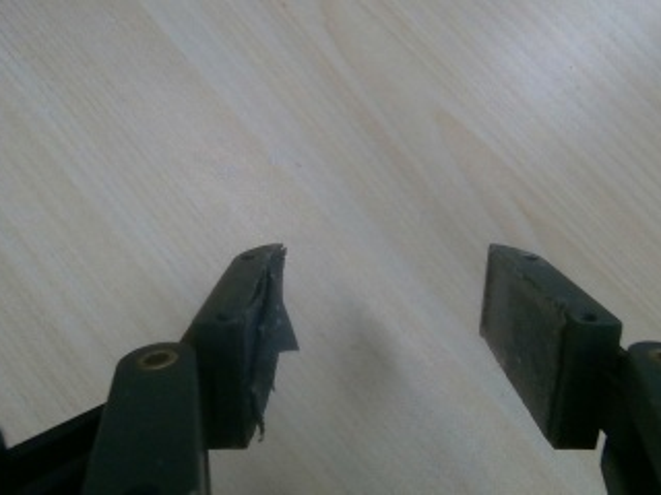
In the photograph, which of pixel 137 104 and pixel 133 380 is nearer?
pixel 133 380

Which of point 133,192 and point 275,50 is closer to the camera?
point 133,192

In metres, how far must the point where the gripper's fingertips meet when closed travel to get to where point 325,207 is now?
0.046

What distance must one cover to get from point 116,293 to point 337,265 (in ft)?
0.219

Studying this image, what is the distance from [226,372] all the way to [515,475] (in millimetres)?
114

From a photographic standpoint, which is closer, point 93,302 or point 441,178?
point 93,302

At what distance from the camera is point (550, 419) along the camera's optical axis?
0.075 meters

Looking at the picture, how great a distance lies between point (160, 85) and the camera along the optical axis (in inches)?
5.97

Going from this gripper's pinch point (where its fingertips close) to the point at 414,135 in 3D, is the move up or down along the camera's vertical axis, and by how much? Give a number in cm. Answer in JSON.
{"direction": "up", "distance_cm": 4.8}

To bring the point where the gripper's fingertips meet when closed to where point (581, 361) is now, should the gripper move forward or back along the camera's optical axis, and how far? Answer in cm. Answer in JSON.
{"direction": "back", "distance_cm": 4.2}

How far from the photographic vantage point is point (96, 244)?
0.135 m

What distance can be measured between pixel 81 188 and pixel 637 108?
217 millimetres

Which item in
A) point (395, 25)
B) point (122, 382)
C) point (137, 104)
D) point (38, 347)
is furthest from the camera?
point (395, 25)

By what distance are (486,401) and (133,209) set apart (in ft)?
0.417

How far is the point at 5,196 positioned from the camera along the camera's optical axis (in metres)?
0.134

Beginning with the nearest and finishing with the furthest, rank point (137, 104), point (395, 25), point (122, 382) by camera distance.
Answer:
point (122, 382)
point (137, 104)
point (395, 25)

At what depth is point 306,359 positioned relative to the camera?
0.137 meters

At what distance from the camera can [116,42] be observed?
153 mm

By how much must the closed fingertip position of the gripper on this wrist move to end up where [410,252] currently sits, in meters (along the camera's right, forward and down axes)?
(0.015, 0.040, -0.005)

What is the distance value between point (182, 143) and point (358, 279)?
2.86 inches

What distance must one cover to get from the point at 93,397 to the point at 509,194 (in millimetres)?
150

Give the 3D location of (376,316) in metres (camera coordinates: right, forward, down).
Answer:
(0.015, 0.144, 0.022)

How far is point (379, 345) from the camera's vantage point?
14.2 centimetres

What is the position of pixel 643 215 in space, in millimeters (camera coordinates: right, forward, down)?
(124, 174, -13)

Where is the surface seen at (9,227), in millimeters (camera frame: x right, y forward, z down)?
(-93, 132, -6)

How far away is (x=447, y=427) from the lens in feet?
0.457

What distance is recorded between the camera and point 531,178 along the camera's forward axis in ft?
0.552
